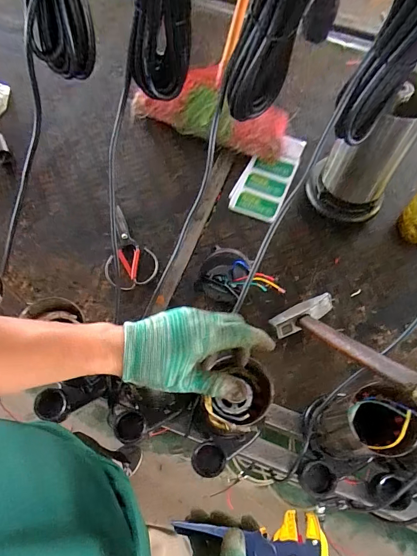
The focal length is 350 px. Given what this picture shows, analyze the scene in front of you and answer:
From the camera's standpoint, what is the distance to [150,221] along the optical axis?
0.777 meters

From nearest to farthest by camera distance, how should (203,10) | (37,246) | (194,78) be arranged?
(37,246) < (194,78) < (203,10)

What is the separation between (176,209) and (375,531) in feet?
4.238

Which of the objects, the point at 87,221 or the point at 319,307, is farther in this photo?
the point at 87,221

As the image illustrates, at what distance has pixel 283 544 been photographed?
1.027 ft

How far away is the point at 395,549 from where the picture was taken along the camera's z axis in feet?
3.504

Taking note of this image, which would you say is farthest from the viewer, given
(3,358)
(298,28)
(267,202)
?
(267,202)

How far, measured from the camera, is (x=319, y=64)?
1.021 m

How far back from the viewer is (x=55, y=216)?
76.1 cm

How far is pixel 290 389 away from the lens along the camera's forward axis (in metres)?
0.603

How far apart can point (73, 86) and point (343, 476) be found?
99.4cm

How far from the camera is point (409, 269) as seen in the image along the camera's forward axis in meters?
0.743

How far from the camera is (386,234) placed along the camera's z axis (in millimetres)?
778

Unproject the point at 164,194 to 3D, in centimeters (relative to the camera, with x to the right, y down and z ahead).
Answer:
(-9.8, -15.4, 81.3)

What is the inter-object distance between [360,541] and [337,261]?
1031mm

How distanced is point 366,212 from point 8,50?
36.80 inches

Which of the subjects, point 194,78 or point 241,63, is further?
point 194,78

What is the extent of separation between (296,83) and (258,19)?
2.087 ft

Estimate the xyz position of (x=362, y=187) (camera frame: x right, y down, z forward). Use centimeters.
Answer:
(27.7, -14.2, 71.5)

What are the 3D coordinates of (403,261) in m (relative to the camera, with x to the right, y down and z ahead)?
(0.386, -0.013, 0.751)

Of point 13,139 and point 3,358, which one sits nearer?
point 3,358

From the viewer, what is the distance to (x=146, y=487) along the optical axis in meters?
1.118

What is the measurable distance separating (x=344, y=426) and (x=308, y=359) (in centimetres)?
16.4
